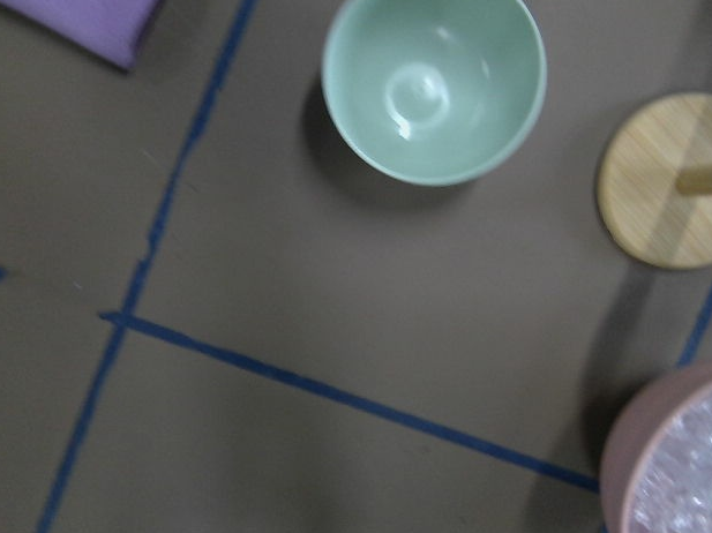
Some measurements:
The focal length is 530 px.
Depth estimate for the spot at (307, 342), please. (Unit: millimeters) 394 mm
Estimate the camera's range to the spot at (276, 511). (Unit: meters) 0.404 m
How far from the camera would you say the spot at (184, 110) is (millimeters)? 377 mm
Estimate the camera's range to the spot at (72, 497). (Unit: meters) 0.397 m
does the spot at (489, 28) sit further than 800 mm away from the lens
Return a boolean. false
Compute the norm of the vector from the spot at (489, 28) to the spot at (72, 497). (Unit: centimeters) 44.8 cm
